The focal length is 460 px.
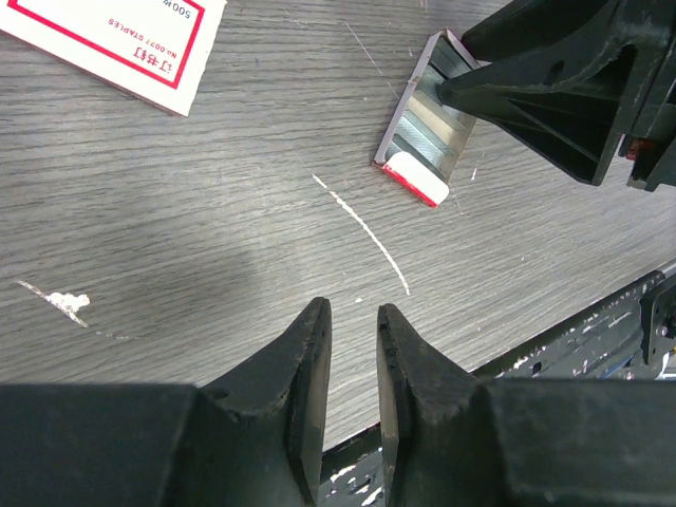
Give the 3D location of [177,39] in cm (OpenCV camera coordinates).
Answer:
(-4.7, -6.4, 13.7)

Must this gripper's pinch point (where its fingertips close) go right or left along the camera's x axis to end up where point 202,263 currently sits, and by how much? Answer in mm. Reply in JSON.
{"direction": "left", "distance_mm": 53}

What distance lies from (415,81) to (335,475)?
188mm

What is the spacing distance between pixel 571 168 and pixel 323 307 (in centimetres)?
12.7

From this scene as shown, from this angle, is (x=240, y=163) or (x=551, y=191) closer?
(x=240, y=163)

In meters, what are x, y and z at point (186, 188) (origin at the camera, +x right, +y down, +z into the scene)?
(-0.052, -0.022, 0.158)

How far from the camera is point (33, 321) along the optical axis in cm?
14.1

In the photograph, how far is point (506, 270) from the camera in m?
0.269

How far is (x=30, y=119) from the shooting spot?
13.1cm

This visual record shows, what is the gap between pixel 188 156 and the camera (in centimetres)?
15.7

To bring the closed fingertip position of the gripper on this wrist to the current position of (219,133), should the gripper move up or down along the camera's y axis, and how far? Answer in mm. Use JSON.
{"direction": "up", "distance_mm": 61}

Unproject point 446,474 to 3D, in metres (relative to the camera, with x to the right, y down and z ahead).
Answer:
(0.012, 0.024, 0.048)

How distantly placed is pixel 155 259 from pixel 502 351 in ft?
0.703

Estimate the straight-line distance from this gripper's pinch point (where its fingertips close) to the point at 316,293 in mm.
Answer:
48

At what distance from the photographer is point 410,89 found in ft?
0.656

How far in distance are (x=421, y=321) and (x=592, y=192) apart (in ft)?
0.561

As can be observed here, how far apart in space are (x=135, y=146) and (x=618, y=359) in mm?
403

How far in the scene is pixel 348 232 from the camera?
20.0 centimetres

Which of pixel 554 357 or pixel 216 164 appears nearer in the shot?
pixel 216 164

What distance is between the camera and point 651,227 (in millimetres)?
375

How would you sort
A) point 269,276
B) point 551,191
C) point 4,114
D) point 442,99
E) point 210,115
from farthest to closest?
point 551,191, point 442,99, point 269,276, point 210,115, point 4,114

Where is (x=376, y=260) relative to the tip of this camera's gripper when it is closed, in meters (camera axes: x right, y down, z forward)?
(0.014, -0.016, 0.062)

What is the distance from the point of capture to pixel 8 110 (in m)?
0.129

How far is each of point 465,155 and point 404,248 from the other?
0.060 metres

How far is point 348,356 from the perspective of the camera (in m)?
0.212

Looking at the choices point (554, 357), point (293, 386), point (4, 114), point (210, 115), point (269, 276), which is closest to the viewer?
point (293, 386)

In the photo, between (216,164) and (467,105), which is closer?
(216,164)
